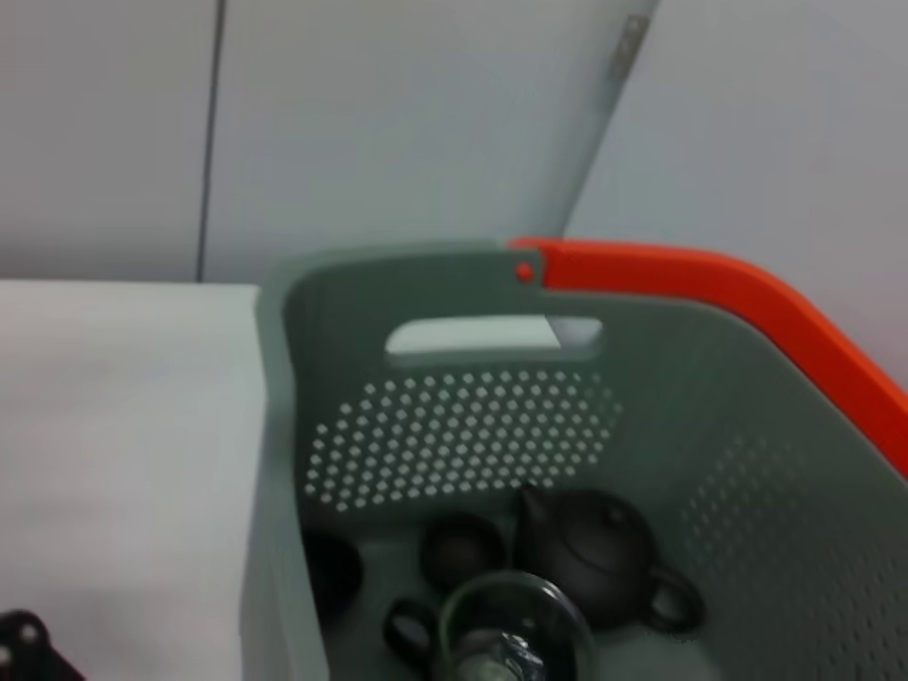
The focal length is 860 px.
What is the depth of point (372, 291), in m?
0.348
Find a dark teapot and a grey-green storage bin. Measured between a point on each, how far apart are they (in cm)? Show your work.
Dark teapot: at (588, 542), depth ≈ 43.6 cm
Grey-green storage bin: at (720, 407), depth ≈ 43.1 cm
Difference across the image ≈ 9.5 cm
Depth difference = 43.6 - 43.1 = 0.5 cm
Distance = sqrt(difference across the image^2 + depth difference^2) = sqrt(9.5^2 + 0.5^2) = 9.5 cm
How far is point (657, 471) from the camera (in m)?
0.473
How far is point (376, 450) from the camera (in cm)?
41.7
